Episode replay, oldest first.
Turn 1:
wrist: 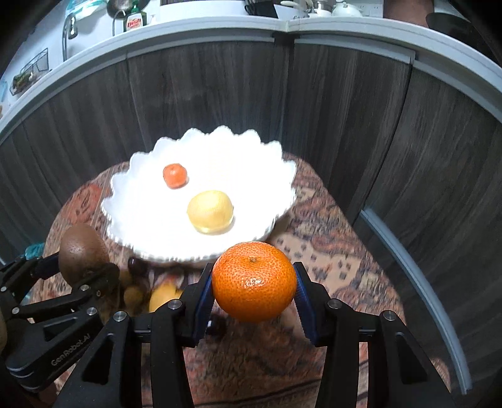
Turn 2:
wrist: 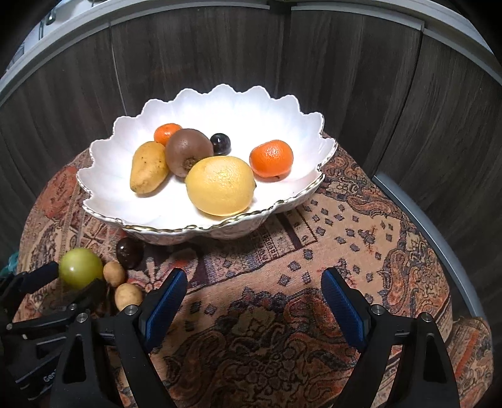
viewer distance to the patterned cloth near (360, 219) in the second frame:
7.5 inches.
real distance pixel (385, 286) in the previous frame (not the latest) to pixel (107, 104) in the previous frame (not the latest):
27.1 inches.
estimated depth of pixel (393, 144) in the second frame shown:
11.0 inches.
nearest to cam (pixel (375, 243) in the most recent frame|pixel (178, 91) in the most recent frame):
Pixel (375, 243) in the most recent frame.
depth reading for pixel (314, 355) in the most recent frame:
4.4 inches.
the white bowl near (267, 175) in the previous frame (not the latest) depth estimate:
11.9 inches.
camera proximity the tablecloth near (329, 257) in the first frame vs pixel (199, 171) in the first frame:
The tablecloth near (329, 257) in the first frame.
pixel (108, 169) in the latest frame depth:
7.1 inches.
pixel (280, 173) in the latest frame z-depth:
7.7 inches.
